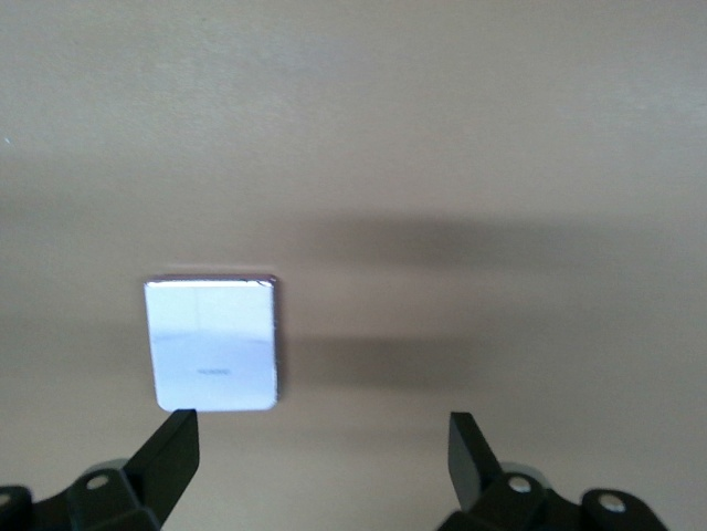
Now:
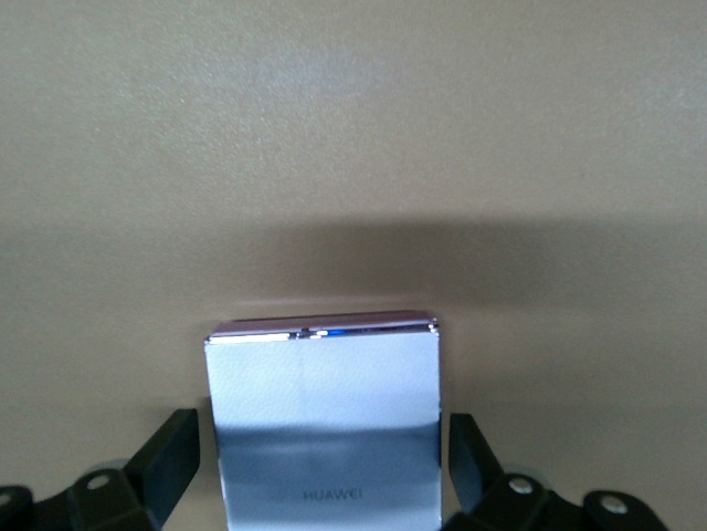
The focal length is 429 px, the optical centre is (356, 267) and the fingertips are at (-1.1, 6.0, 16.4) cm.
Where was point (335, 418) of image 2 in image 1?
[214, 328]
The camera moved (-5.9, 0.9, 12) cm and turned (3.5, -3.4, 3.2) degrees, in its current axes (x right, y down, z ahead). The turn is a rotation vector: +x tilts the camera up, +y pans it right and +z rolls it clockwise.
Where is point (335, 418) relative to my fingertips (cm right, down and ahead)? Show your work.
Match in image 1: (214, 328)
Lens distortion: small
Without the rotation = (214, 328) rotated by (-3.5, 3.4, -3.2) degrees = (245, 361)
Disparity in x = 245 - 335 = -90 px
Pixels from centre = 245 - 356 = -111 px
Depth = (focal length · move right - pixels from centre · move ahead) / disparity = (429 · (-5.9) - (-111) · 12) / (-90) = (-2531.1 - (-1332)) / (-90) = -1199.1 / (-90) = 13.3 cm
Right of the camera = (x - centre x) · depth / focal length = (335 - 356) · 13.3 / 429 = -0.7 cm
Down from the camera = (y - centre y) · depth / focal length = (418 - 267) · 13.3 / 429 = 4.7 cm
From the fingertips = (right, down, depth) - fingertips = (-0.7, 4.7, 13.3) - (-1.1, 6.0, 16.4) = (0.4, -1.3, -3.1) cm
Would closing now pinch that exact spot? maybe
